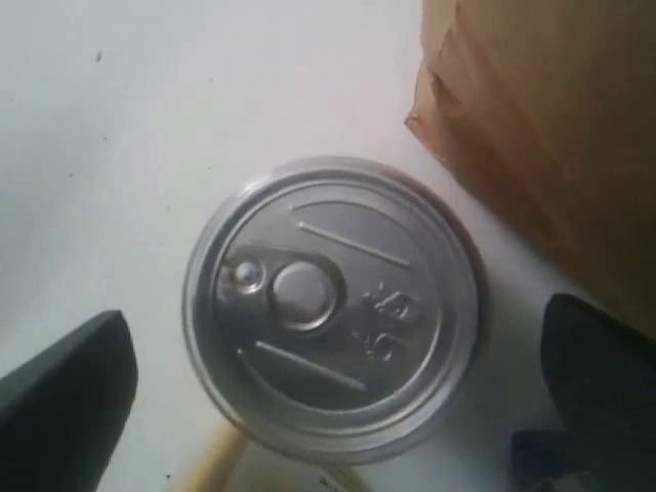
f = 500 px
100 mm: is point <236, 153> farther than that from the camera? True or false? True.
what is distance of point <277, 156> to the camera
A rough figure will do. Maybe 243 mm.
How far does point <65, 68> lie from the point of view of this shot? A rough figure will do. Depth: 256 mm.
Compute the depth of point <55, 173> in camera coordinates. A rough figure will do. Estimated at 255 mm.
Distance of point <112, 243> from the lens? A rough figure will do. I'd say 251 mm.
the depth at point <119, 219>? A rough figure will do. Looks like 251 mm.
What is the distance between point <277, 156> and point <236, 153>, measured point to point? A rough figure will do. Around 20 mm.
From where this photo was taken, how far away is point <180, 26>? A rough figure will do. The depth is 250 mm.
